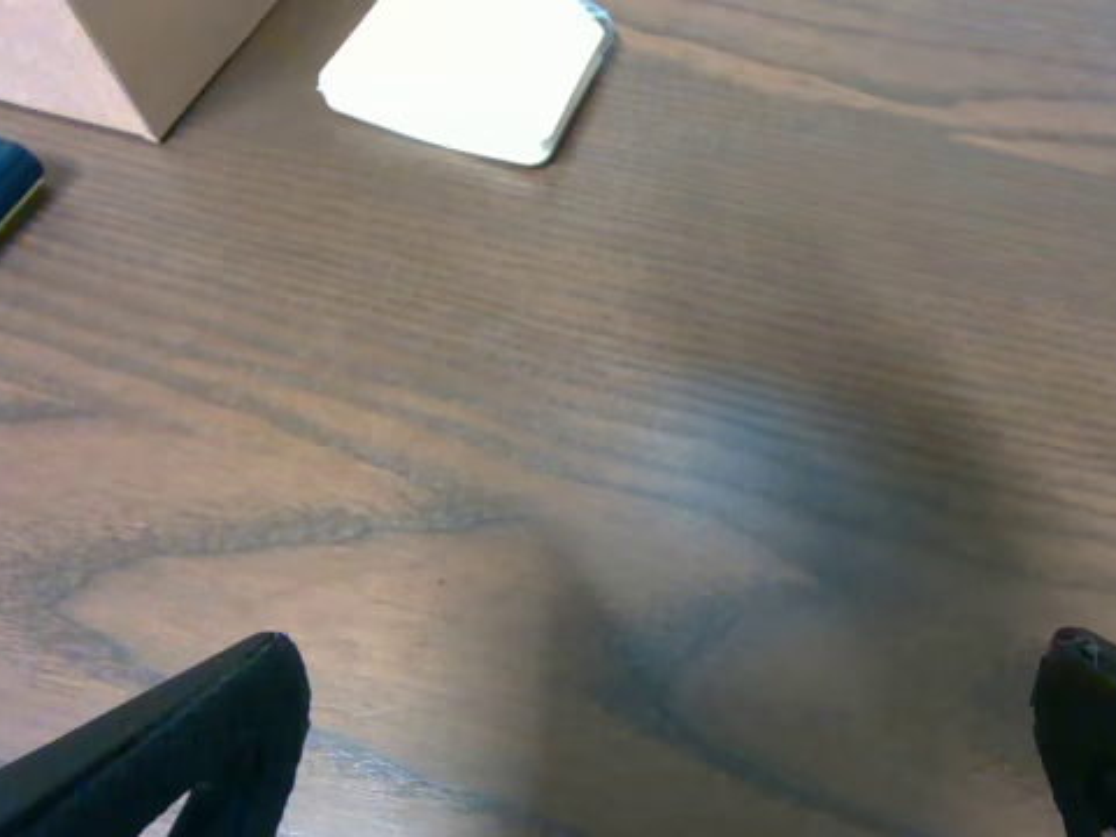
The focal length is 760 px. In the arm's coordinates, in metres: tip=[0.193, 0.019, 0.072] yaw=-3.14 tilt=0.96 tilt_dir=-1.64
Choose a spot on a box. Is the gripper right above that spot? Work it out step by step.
Box: pixel (103, 61)
Spot straight below the gripper: (627, 760)
Offset right in the picture: about -0.157 m
Offset up in the picture: about 0.175 m
Picture right, in the arm's axes = (cos(yaw), sin(yaw)) = (cos(-3.14), sin(-3.14)) = (-1.000, -0.002)
Picture up, in the arm's axes = (-sin(yaw), cos(yaw)) = (0.002, -1.000)
Move = offset right * picture right + offset up * picture up = -0.157 * (-1.000, -0.002) + 0.175 * (0.002, -1.000) = (0.157, -0.175) m
New position = tip + move = (0.193, 0.019) + (0.157, -0.175) = (0.350, -0.156) m
Length of the move = sqrt(0.157^2 + (-0.175)^2) = 0.235 m
Lined up (within 0.02 m)? 0.235 >= 0.02, so no
